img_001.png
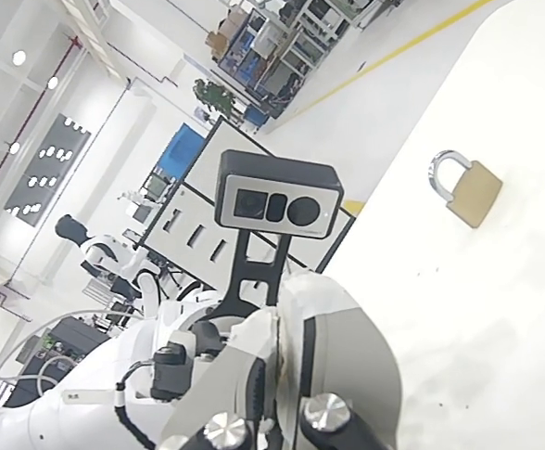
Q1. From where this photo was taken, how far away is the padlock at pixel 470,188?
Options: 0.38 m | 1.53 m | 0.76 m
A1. 0.38 m

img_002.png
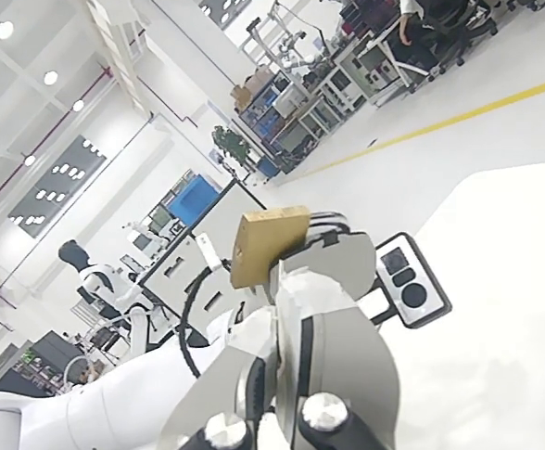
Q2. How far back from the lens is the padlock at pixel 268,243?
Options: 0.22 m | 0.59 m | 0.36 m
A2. 0.22 m

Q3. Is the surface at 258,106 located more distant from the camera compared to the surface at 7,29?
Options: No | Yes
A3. Yes

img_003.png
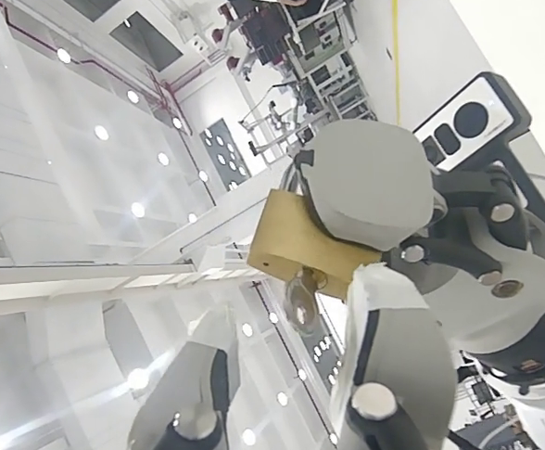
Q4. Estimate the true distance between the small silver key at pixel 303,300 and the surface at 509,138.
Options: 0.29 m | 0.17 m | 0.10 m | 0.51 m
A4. 0.17 m

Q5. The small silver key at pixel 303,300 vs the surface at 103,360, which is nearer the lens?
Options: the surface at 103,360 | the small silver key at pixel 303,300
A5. the small silver key at pixel 303,300

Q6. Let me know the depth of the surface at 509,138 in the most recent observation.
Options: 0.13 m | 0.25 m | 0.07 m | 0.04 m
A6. 0.25 m

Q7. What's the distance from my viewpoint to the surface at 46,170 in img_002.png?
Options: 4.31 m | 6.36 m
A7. 6.36 m

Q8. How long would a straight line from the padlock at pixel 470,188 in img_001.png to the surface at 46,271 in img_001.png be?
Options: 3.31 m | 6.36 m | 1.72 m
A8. 6.36 m

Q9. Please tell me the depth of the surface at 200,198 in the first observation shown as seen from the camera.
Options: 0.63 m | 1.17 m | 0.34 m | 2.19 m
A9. 2.19 m

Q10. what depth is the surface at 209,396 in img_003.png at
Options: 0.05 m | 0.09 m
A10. 0.09 m

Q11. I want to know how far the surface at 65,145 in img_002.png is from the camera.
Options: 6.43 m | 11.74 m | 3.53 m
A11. 6.43 m

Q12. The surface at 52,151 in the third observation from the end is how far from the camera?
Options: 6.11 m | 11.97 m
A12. 6.11 m

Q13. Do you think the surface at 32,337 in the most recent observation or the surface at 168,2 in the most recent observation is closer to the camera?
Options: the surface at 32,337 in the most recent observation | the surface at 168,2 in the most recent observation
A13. the surface at 32,337 in the most recent observation

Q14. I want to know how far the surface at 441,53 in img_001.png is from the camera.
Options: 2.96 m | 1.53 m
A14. 2.96 m

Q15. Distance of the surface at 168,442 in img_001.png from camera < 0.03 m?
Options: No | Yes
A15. No

